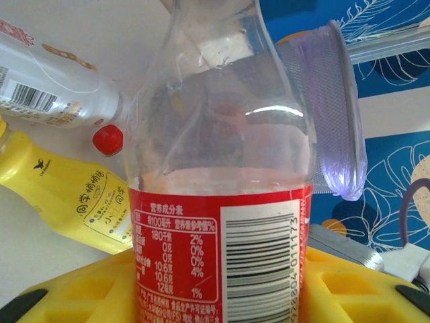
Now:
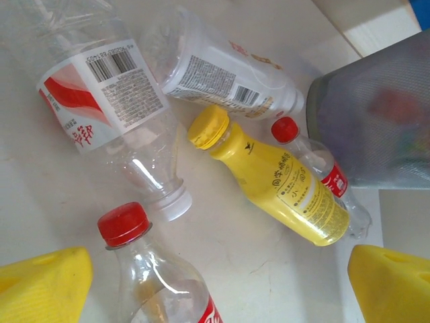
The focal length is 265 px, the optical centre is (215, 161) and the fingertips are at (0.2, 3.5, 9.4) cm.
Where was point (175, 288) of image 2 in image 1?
out of view
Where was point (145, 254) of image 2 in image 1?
out of view
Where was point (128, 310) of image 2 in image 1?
out of view
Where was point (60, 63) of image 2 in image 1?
out of view
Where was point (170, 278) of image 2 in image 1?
out of view
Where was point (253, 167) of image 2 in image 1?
[50, 191]
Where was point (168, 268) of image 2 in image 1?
out of view
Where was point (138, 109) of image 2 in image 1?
out of view
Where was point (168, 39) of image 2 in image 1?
out of view
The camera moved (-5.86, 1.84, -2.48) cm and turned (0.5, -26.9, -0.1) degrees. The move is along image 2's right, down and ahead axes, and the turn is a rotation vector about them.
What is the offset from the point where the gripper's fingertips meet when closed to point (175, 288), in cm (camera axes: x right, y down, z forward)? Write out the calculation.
In image 1: out of view, so can't triangulate
Depth by eye ≈ 17.3 cm
Right of the camera = (x - centre x) · depth / focal length = (175 - 215) · 17.3 / 265 = -2.6 cm
Down from the camera = (y - centre y) · depth / focal length = (288 - 161) · 17.3 / 265 = 8.3 cm
From the fingertips = (right, down, depth) - fingertips = (-2.6, 8.3, 17.3) - (0.2, 3.5, 9.4) = (-2.8, 4.8, 7.9) cm
Between the fingers? no
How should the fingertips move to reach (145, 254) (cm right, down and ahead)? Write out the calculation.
In image 1: out of view, so can't triangulate
Depth by eye ≈ 17.2 cm
Right of the camera = (x - centre x) · depth / focal length = (145 - 215) · 17.2 / 265 = -4.5 cm
Down from the camera = (y - centre y) · depth / focal length = (254 - 161) · 17.2 / 265 = 6.0 cm
From the fingertips = (right, down, depth) - fingertips = (-4.5, 6.0, 17.2) - (0.2, 3.5, 9.4) = (-4.7, 2.5, 7.8) cm
Between the fingers? no
